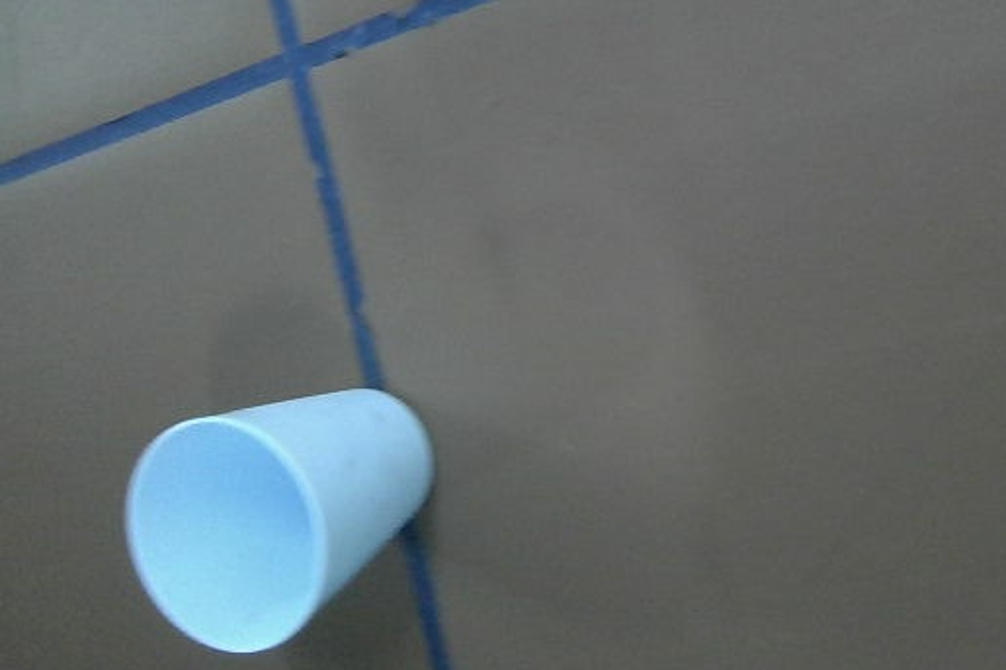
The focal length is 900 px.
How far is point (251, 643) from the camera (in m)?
0.290
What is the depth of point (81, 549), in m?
0.419
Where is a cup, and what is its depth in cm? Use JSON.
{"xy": [262, 504], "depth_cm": 34.2}
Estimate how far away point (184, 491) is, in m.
0.314
